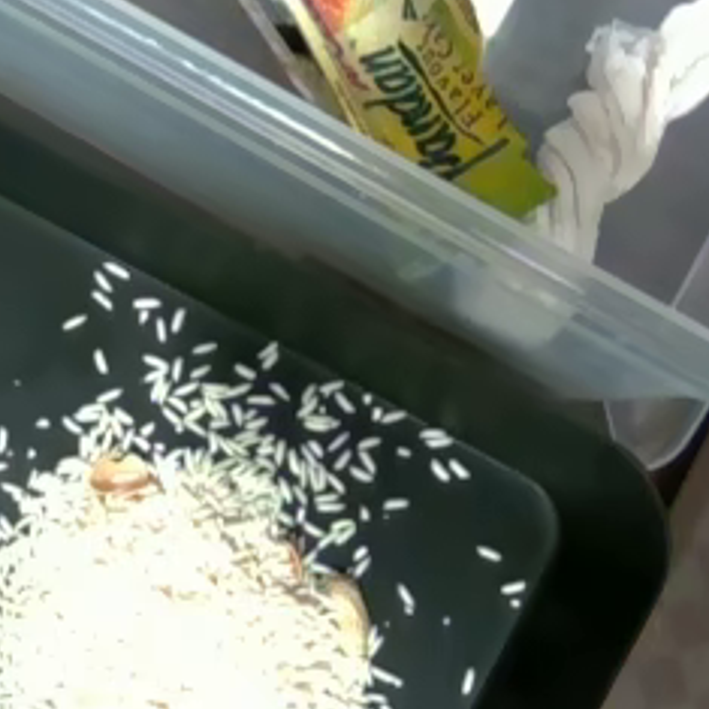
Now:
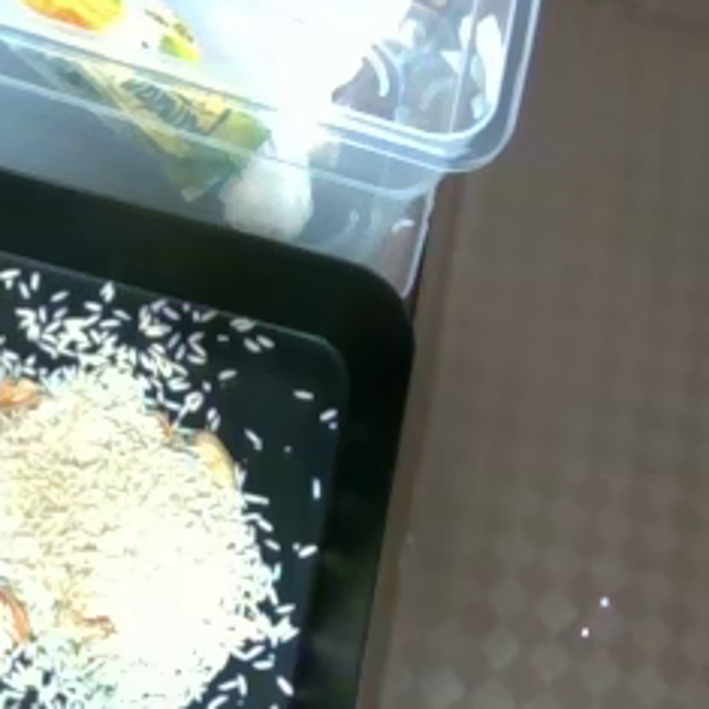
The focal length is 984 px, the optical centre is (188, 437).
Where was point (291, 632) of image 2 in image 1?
out of view
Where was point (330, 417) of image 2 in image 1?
[515, 591]
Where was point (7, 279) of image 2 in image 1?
[143, 310]
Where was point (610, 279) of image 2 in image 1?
out of view
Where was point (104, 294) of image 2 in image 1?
[263, 357]
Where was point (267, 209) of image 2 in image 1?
[513, 326]
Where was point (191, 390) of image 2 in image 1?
[343, 515]
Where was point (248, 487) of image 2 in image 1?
[381, 659]
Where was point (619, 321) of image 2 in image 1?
out of view
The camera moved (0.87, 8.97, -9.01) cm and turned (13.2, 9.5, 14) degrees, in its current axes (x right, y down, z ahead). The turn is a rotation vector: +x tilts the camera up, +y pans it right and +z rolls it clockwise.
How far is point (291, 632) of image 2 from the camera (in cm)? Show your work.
In image 1: out of view, so can't triangulate
Depth by eye: about 32.2 cm
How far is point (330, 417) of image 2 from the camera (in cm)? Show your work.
In image 1: (515, 591)
Lens distortion: small
With the camera's turn undone = (515, 591) rotated by (-13.2, -9.5, -14) degrees = (411, 754)
Disparity in y = 754 - 417 = 337 px
Pixels from centre = 754 - 437 = 317 px
Depth = (focal length * move down - pixels from centre * move ahead) / disparity = (984 * 8.97 - 317 * (-9.01)) / 337 = (8826.48 - (-2856.17)) / 337 = 11682.65 / 337 = 34.7 cm
